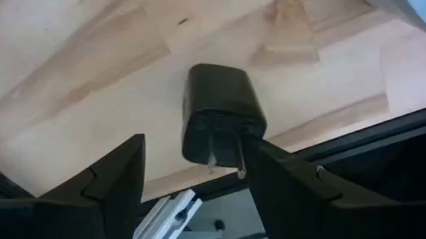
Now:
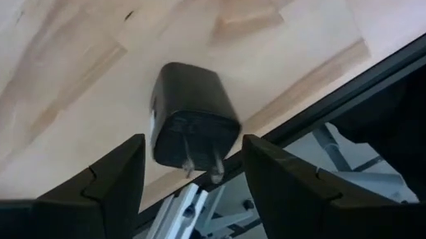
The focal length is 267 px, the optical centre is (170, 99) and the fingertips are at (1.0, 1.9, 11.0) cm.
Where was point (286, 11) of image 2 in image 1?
[324, 52]
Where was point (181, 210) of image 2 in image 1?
[174, 213]
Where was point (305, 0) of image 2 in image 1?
[344, 47]
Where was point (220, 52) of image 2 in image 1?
[255, 73]
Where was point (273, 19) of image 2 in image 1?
[310, 56]
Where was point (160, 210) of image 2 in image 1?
[153, 209]
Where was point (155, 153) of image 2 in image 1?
[183, 146]
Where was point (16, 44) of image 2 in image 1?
[71, 22]
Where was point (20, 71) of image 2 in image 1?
[66, 47]
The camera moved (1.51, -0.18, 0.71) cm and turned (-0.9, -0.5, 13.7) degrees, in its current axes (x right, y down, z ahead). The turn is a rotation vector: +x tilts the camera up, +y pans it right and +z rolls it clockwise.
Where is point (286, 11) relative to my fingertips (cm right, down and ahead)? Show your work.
Match in image 1: (324, 52)
Lens distortion: small
With the camera's turn undone = (324, 52) rotated by (0.9, 0.5, -13.7) degrees = (312, 12)
Parallax in x = 312 − 286 = 26 px
Pixels from centre = 312 − 170 = 142 px
Depth = (focal length × move right − pixels from centre × move ahead) ÷ parallax = (267 × 1.51 − 142 × 0.71) ÷ 26 = (403.17 − 100.82) ÷ 26 = 302.35 ÷ 26 = 11.6 cm
Right of the camera = (x − centre x) × depth ÷ focal length = (286 − 170) × 11.6 ÷ 267 = 5.0 cm
Down from the camera = (y − centre y) × depth ÷ focal length = (11 − 99) × 11.6 ÷ 267 = -3.8 cm
Offset = (right, down, depth) − fingertips = (5.0, -3.8, 11.6) − (1.0, 1.9, 11.0) = (4.0, -5.7, 0.6) cm
Would the fingertips close on that exact spot? no
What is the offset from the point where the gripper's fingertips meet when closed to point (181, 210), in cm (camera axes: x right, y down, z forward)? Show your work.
Match in image 1: (174, 213)
Lens distortion: small
With the camera's turn undone = (174, 213) rotated by (0.9, 0.5, -13.7) degrees = (203, 204)
Parallax in x = 203 − 181 = 22 px
Pixels from centre = 203 − 170 = 33 px
Depth = (focal length × move right − pixels from centre × move ahead) ÷ parallax = (267 × 1.51 − 33 × 0.71) ÷ 22 = (403.17 − 23.43) ÷ 22 = 379.74 ÷ 22 = 17.3 cm
Right of the camera = (x − centre x) × depth ÷ focal length = (181 − 170) × 17.3 ÷ 267 = 0.7 cm
Down from the camera = (y − centre y) × depth ÷ focal length = (210 − 99) × 17.3 ÷ 267 = 7.2 cm
Offset = (right, down, depth) − fingertips = (0.7, 7.2, 17.3) − (1.0, 1.9, 11.0) = (-0.3, 5.3, 6.3) cm
Would the fingertips close on that exact spot? no
